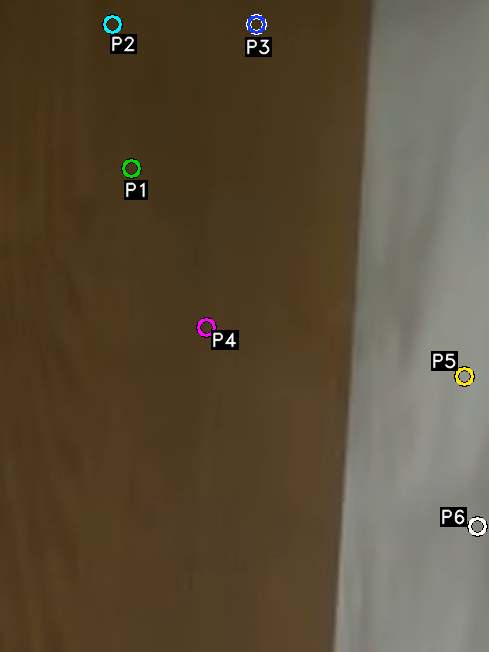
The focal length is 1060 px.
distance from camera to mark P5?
615 mm
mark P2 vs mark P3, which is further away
mark P3
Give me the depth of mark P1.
445 mm
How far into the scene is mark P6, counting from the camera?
600 mm
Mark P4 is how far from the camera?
498 mm
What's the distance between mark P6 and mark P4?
214 mm
